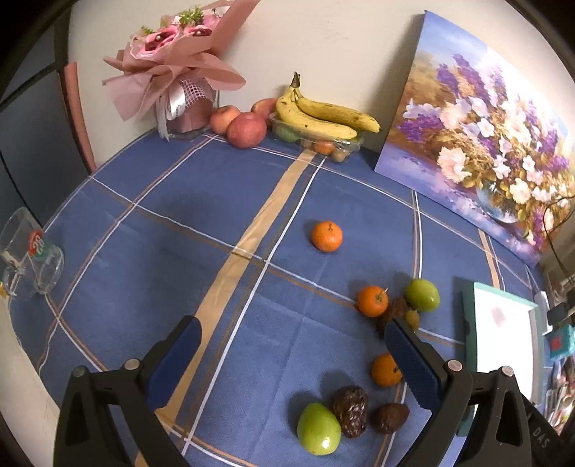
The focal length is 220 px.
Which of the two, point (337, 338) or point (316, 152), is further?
point (316, 152)

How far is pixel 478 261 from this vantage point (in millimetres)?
316

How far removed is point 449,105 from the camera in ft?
0.860

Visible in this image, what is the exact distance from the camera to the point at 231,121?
36.2cm

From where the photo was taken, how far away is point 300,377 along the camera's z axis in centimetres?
19.3

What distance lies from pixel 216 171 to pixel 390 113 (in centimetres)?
38.8

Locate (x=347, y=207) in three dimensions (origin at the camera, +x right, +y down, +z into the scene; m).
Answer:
(0.089, -0.071, 0.333)

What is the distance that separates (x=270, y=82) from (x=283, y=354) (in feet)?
1.739

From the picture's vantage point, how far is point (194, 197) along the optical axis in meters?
0.304

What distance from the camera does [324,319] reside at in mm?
231

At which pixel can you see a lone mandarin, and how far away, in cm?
(326, 235), 26.2 cm

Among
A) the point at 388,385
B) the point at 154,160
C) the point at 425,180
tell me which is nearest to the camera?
the point at 388,385

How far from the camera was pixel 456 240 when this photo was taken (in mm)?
335

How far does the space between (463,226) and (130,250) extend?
604 mm

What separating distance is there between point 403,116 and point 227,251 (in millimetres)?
388

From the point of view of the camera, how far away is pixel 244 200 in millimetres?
312

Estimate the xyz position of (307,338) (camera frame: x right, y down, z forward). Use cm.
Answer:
(1.7, 8.9, 21.7)

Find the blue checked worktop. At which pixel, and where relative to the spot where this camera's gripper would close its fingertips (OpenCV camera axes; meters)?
(151, 230), offset (-0.193, -0.065, 0.130)

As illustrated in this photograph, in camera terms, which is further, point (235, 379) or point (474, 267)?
point (474, 267)
